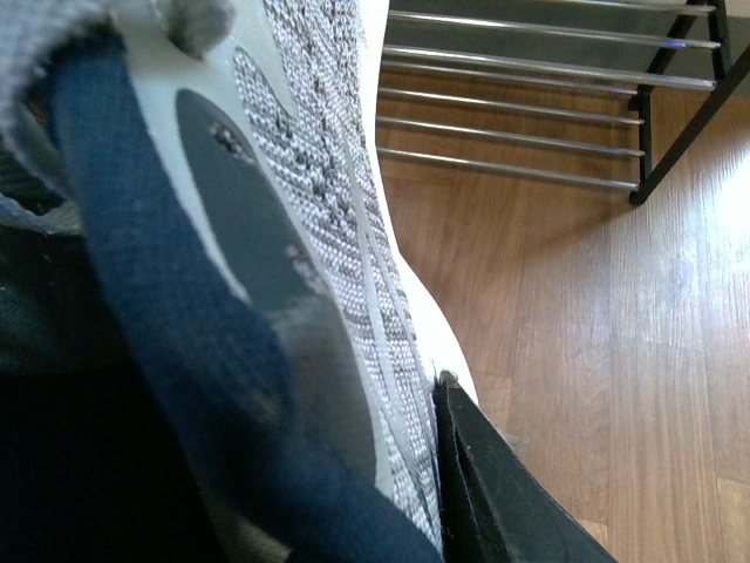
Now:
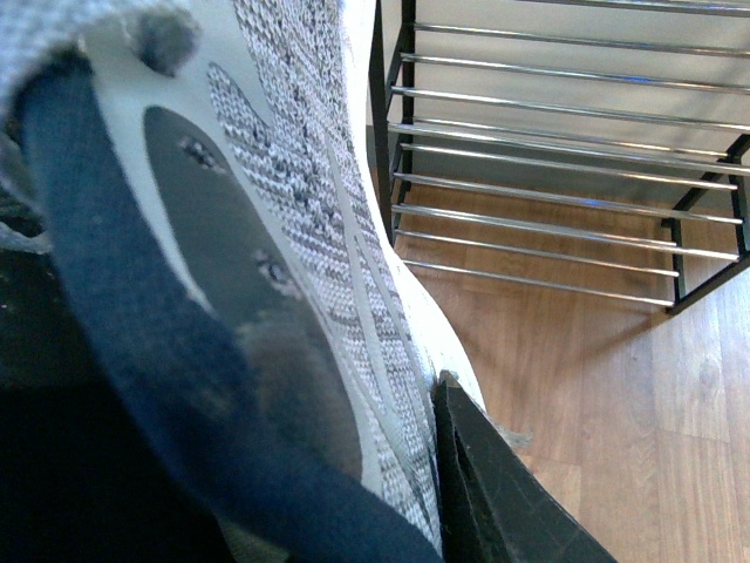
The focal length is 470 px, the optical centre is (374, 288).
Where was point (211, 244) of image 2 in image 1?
moved
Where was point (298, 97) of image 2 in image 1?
moved
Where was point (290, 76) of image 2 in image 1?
moved
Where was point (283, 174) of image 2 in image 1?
moved
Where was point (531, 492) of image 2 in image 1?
on the gripper
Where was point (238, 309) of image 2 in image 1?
moved
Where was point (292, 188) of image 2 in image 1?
moved
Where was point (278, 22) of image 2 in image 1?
moved
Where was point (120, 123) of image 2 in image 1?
moved
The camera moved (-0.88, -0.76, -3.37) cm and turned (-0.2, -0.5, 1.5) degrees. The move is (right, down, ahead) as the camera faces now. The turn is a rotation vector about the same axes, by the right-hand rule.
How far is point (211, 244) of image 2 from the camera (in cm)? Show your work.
Same point in image 1: it moved, so can't triangulate
Estimated depth ≈ 5.2 cm
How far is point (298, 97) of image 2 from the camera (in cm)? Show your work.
Same point in image 1: it moved, so can't triangulate
Estimated depth ≈ 7.4 cm
